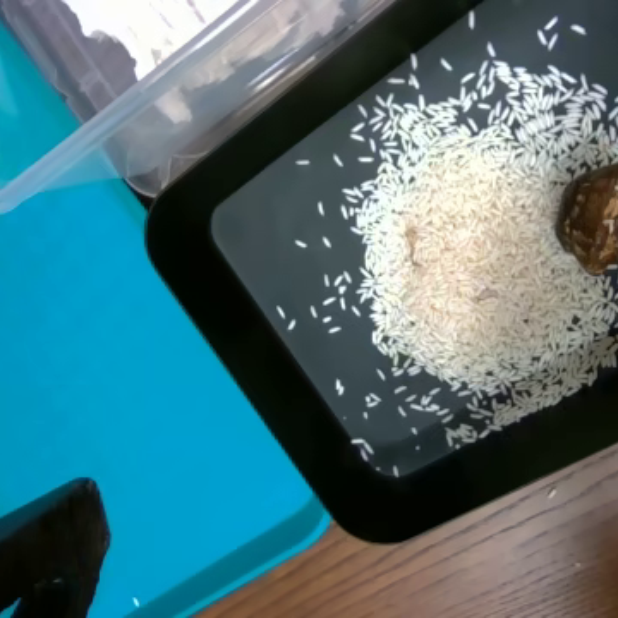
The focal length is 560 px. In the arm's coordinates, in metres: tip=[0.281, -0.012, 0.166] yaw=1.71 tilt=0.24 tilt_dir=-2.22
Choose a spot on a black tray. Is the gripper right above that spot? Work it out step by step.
Black tray: pixel (387, 507)
Spot straight below the gripper: (435, 290)
Gap right in the image ≈ -0.018 m
Gap up in the image ≈ -0.108 m
Image right, in the arm's axes = (cos(yaw), sin(yaw)) = (cos(1.71), sin(1.71)) = (-0.139, 0.990)
Image up, in the arm's axes = (-sin(yaw), cos(yaw)) = (-0.990, -0.139)
Move = gap right × image right + gap up × image up = -0.018 × (-0.139, 0.990) + (-0.108) × (-0.990, -0.139) = (0.109, -0.003) m
Goal = tip + move = (0.281, -0.012) + (0.109, -0.003) = (0.390, -0.015) m
Distance to move = √(0.109² + (-0.003)²) = 0.109 m
Lined up (within 0.02 m)? 0.109 ≥ 0.02, so no
